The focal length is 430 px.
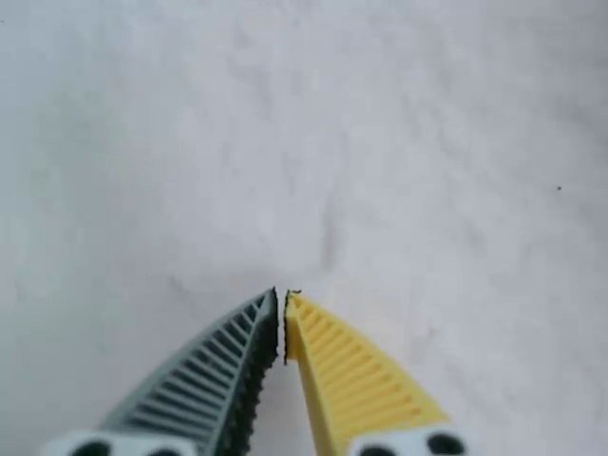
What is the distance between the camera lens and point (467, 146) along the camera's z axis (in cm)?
14.9

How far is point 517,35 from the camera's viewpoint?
0.149 m

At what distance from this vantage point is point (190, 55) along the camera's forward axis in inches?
6.73

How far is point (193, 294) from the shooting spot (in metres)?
0.160

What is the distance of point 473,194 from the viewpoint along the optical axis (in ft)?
0.484

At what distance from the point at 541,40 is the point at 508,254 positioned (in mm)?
74

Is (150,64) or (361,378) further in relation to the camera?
(150,64)

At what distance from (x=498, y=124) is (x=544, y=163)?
0.020 m

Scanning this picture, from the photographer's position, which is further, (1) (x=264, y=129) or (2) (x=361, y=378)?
(1) (x=264, y=129)

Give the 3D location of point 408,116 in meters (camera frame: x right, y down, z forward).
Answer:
(0.037, -0.040, 0.154)

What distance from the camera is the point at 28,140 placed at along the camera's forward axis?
17.8 centimetres

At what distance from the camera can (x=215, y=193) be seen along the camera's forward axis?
0.164 metres

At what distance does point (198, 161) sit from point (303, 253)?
0.180 feet

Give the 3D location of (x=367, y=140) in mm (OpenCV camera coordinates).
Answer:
(23, -32, 156)

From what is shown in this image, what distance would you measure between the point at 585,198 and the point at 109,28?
0.626 feet

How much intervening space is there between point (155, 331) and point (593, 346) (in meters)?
0.150

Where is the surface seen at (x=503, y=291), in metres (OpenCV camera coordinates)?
(0.066, 0.021, 0.143)

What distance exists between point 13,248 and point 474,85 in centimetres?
18.9

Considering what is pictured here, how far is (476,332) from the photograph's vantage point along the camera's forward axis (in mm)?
143

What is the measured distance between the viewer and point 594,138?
0.465 ft
